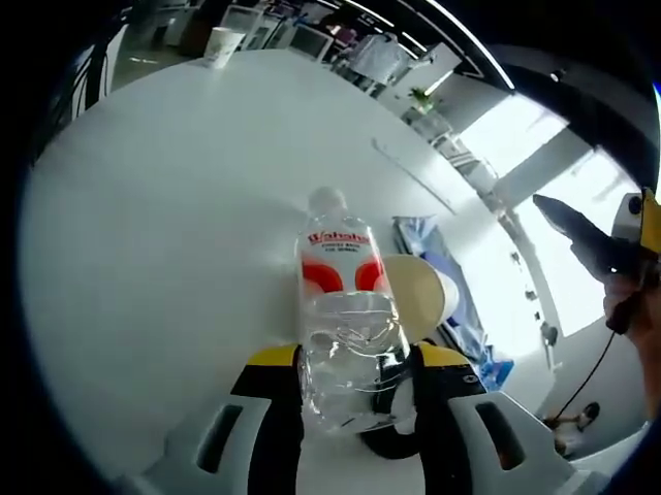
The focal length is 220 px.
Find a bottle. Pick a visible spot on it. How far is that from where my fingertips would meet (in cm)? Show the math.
Where the fingertips would meet: at (347, 338), depth ~ 12.4 cm
Bottle: at (354, 356), depth ~ 9.2 cm
Forward = object depth - fingertip depth = 9.2 - 12.4 = -3.2 cm
Right of the fingertips ~ 0.4 cm
Down from the fingertips ~ -0.4 cm
Total distance = sqrt(forward**2 + right**2 + down**2) = sqrt((-3.2)**2 + 0.4**2 + (-0.4)**2) = 3.2 cm
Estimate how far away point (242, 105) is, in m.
0.226
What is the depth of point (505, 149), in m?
2.569
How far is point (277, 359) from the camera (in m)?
0.084
